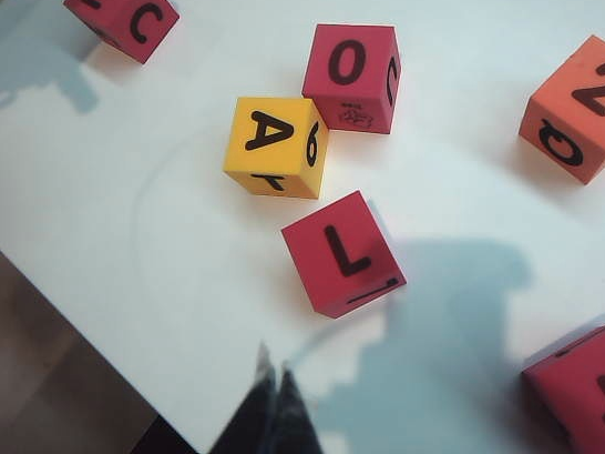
I want to know the distance between the gripper fingertips and the orange block near (587,110).
Options: 12.4 cm | 23.9 cm
23.9 cm
I want to know the distance between the gripper fingertips and the red cube near (116,1).
Options: 8.7 cm | 17.6 cm | 35.9 cm | 4.3 cm
35.9 cm
I want to know the distance between the gripper fingertips and the yellow block near (275,157).
Options: 38.7 cm | 21.5 cm
21.5 cm
